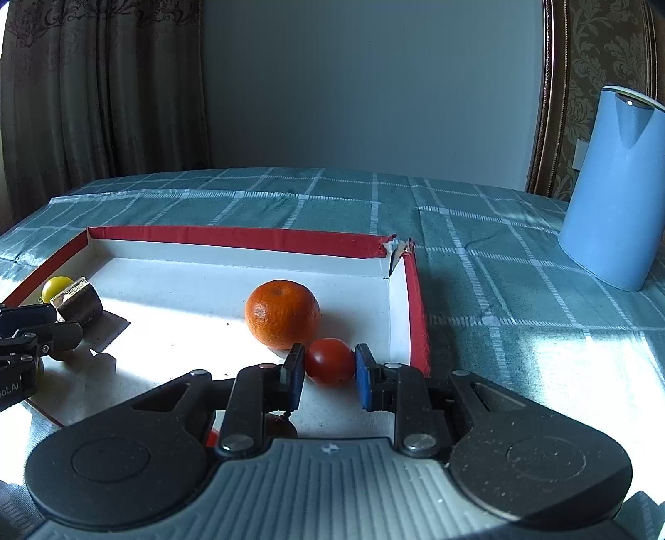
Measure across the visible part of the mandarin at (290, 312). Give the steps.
True span ≈ 4.3 cm
Opposite edges: (249, 330), (317, 301)
Apparent span = √((317 − 249)² + (330 − 301)²) = 74 px
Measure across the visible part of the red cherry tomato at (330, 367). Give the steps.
True span ≈ 2.3 cm
Opposite edges: (330, 337), (330, 386)
Apparent span = 386 − 337 = 49 px
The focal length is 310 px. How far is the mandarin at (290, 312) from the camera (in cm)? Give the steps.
Distance = focal length × true span ÷ apparent span = 310 × 4.3 ÷ 74 = 18.0 cm
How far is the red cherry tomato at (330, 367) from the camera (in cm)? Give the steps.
Distance = focal length × true span ÷ apparent span = 310 × 2.3 ÷ 49 = 14.6 cm
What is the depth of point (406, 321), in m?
0.180
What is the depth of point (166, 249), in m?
0.256
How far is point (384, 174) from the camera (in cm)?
50.9
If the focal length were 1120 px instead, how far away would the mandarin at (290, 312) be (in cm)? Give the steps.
Distance = focal length × true span ÷ apparent span = 1120 × 4.3 ÷ 74 = 65.1 cm
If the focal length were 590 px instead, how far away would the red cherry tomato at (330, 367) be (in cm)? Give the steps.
Distance = focal length × true span ÷ apparent span = 590 × 2.3 ÷ 49 = 27.7 cm
